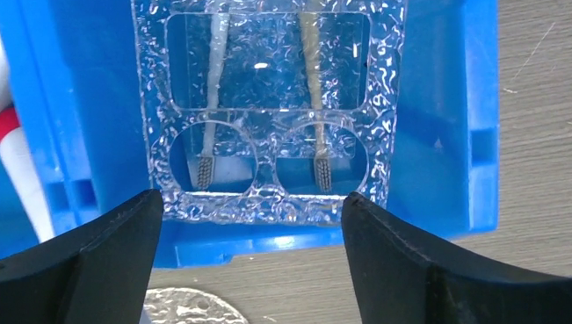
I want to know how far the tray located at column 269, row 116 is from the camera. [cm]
15.1 cm

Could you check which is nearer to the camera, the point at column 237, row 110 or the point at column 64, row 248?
the point at column 64, row 248

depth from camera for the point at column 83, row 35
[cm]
13.3 cm

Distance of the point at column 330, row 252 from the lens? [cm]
26.6 cm

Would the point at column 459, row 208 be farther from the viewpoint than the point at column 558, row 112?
no

